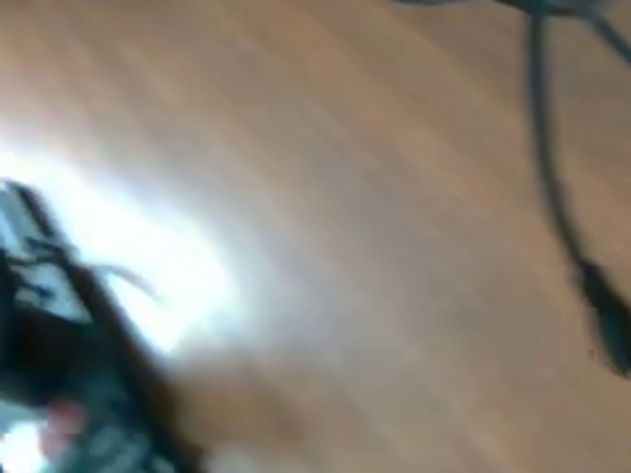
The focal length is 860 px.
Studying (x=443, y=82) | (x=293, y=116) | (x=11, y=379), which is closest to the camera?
(x=11, y=379)

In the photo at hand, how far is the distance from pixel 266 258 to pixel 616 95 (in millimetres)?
264

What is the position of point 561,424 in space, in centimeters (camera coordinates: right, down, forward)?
(13.7, 10.4, 47.4)

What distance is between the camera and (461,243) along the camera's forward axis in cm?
54.6

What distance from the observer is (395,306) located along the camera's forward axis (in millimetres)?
551

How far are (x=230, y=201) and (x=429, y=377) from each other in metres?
0.21

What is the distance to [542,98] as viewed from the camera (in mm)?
556

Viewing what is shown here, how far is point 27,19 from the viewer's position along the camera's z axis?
865 millimetres

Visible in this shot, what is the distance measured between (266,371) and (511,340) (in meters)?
0.17

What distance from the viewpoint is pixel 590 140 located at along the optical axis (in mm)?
529

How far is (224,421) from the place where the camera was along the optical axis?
580 millimetres

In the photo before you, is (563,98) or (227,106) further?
(227,106)

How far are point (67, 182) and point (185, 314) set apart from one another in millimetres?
189

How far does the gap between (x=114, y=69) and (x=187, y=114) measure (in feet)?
0.37

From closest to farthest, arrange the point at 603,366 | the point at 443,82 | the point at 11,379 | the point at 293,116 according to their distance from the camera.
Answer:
the point at 603,366
the point at 11,379
the point at 443,82
the point at 293,116

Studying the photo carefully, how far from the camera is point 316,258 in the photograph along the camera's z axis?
23.41 inches

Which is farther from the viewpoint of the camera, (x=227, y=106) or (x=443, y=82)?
(x=227, y=106)

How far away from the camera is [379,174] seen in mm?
596

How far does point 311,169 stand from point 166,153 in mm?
138

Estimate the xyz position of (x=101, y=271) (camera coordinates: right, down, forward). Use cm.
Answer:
(-16.1, 2.5, 68.4)

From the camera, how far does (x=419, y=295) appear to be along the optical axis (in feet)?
1.79

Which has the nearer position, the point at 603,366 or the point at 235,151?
the point at 603,366

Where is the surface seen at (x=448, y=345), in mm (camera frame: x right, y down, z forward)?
(82, 66, 524)
